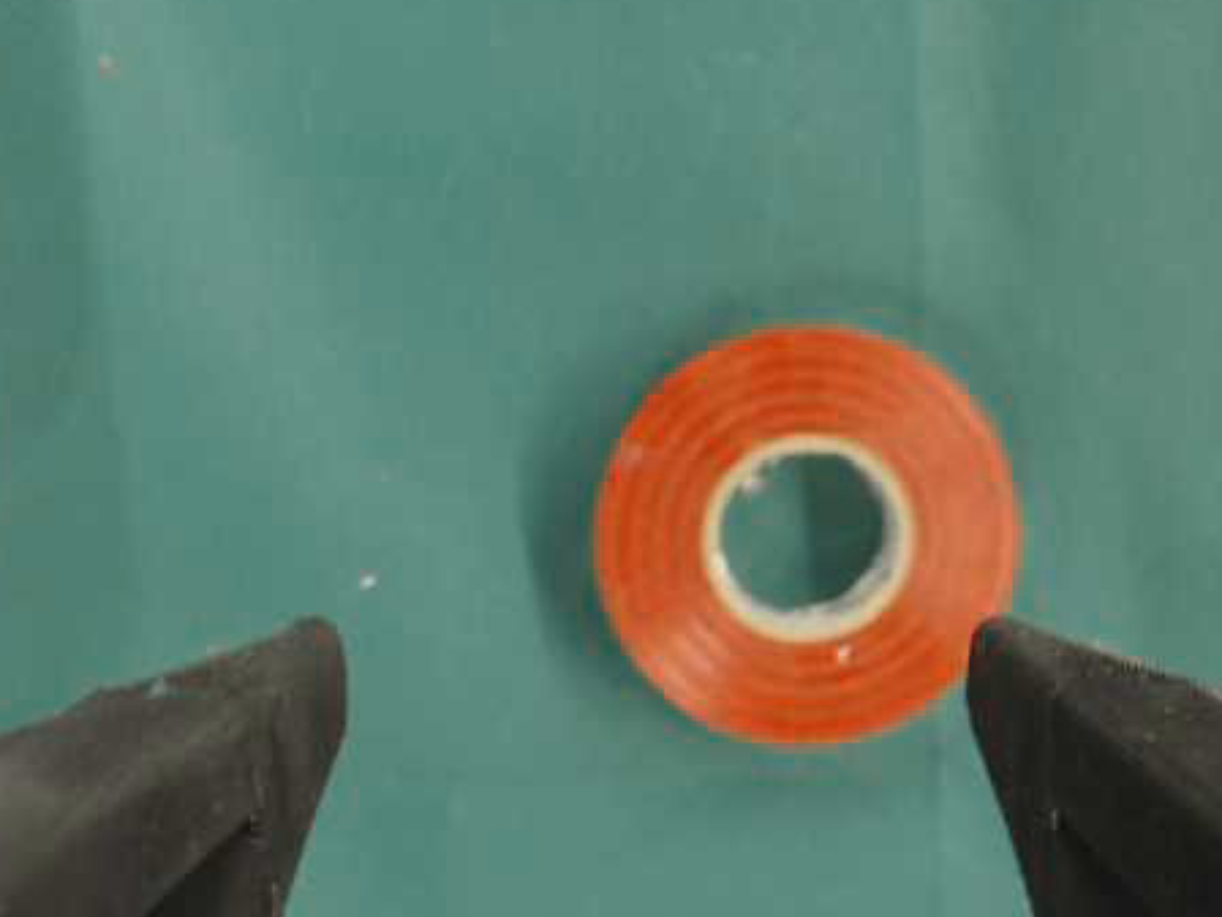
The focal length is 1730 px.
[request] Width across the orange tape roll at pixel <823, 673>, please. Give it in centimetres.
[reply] 7.4 cm
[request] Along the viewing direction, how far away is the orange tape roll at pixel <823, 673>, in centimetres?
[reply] 30.6 cm
